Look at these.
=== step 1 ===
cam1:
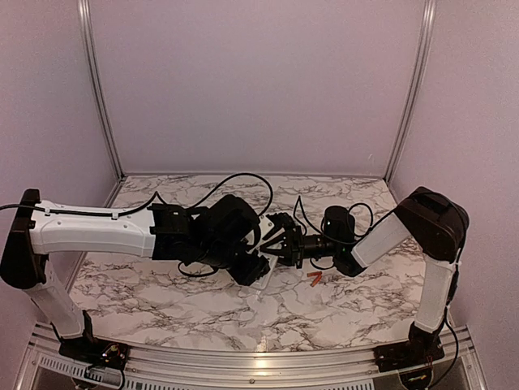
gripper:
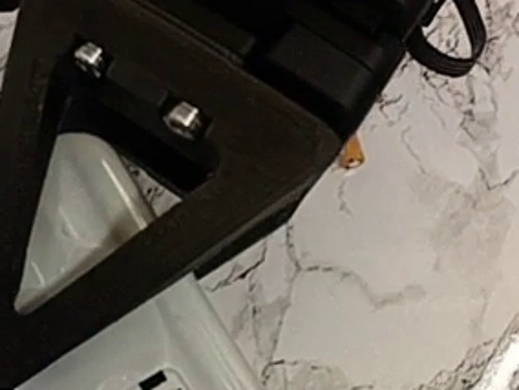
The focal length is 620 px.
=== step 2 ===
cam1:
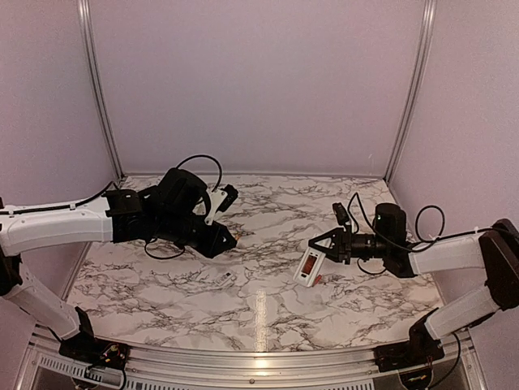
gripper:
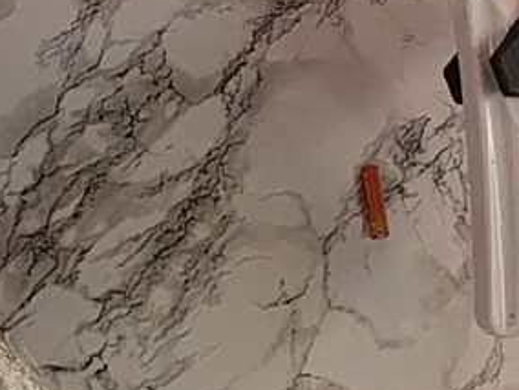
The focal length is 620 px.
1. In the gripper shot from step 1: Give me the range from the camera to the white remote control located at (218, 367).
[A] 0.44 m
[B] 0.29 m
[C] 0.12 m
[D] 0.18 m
C
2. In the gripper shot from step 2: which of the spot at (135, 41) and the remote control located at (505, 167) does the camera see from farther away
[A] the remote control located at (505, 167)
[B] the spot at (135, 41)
B
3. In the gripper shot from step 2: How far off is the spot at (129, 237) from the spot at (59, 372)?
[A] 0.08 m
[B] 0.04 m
A
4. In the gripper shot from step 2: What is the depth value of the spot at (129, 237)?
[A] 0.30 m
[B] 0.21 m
A
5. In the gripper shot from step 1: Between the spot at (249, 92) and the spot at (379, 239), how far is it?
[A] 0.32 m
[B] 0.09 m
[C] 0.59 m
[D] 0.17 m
D
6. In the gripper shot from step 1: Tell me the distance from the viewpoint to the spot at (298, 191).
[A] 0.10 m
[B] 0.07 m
A
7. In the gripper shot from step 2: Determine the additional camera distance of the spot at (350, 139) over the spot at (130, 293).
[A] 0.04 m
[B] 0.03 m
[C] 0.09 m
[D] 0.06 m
C
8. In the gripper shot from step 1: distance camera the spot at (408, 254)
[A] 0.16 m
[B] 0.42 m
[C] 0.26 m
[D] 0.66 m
C
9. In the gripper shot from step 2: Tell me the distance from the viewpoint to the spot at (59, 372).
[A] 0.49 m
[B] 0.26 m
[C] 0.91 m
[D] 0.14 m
B
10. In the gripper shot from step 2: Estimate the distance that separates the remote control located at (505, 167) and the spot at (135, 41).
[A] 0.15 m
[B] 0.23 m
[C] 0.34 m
B
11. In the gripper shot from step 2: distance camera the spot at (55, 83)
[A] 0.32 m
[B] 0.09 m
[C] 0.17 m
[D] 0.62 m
A
